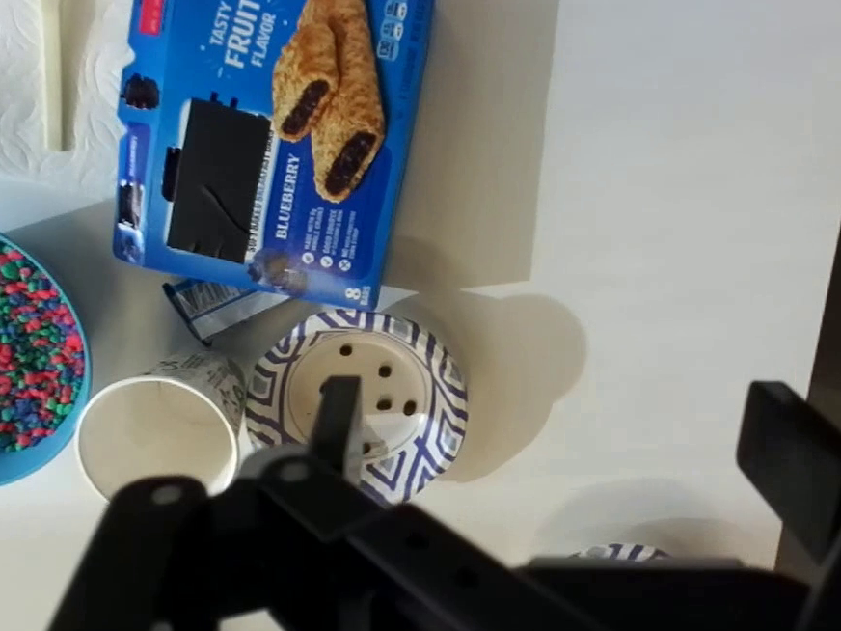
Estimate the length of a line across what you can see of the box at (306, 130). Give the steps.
True size ~ 16.7 cm
Endpoints: (121, 101), (407, 146)
Size in the image = sqrt((407 - 121)**2 + (146 - 101)**2) = 290 px
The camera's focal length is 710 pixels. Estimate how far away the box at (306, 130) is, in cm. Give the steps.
Distance from the camera = focal length * true size / size in the image = 710 * 16.7 / 290 = 40.9 cm
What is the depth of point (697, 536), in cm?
55.9
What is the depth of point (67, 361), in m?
0.456
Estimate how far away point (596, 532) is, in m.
0.554
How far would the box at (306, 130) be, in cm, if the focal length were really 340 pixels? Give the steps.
Distance from the camera = focal length * true size / size in the image = 340 * 16.7 / 290 = 19.6 cm
